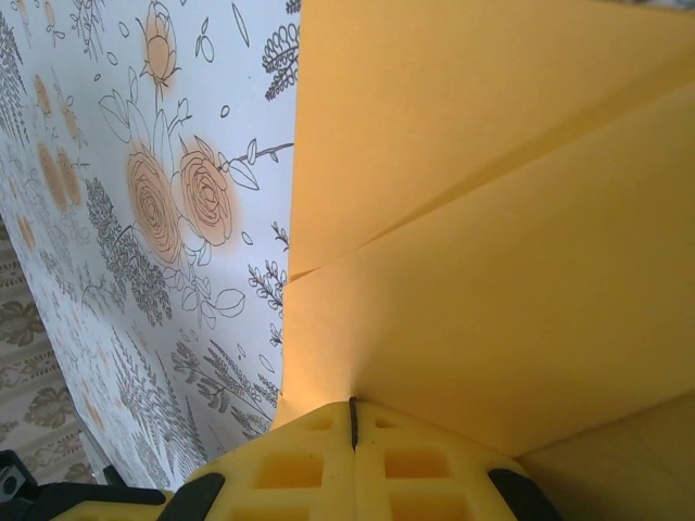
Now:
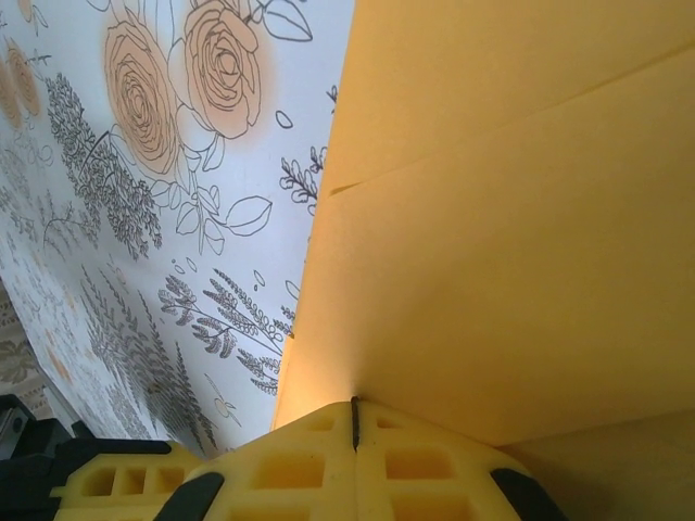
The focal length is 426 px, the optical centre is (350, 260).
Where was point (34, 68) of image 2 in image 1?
[77, 171]
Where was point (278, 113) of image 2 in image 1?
[243, 233]
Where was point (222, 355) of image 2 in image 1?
[220, 410]
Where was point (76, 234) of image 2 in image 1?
[107, 300]
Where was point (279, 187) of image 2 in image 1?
[248, 284]
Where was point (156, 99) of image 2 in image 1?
[164, 209]
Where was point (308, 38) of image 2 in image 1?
[257, 188]
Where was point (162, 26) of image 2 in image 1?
[165, 161]
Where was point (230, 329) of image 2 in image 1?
[225, 389]
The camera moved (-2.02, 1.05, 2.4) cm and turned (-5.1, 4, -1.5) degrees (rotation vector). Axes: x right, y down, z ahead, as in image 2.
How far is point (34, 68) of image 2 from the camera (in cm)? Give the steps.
Same point in image 1: (77, 171)
Lens distortion: small
Without the rotation = (77, 171) rotated by (5.1, -4, 1.5) degrees = (29, 117)
Disparity in y = 117 - 68 = 49 px
Pixels from centre = 117 - 260 = -143 px
Depth = (focal length * move down - pixels from centre * move ahead) / disparity = (426 * 1.05 - (-143) * 2.4) / 49 = (447.3 - (-343.2)) / 49 = 790.5 / 49 = 16.1 cm
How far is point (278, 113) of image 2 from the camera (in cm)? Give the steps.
Same point in image 1: (243, 233)
Lens distortion: small
Without the rotation = (243, 233) rotated by (5.1, -4, 1.5) degrees = (211, 190)
Disparity in y = 190 - 113 = 77 px
Pixels from centre = 190 - 260 = -70 px
Depth = (focal length * move down - pixels from centre * move ahead) / disparity = (426 * 1.05 - (-70) * 2.4) / 77 = (447.3 - (-168)) / 77 = 615.3 / 77 = 8.0 cm
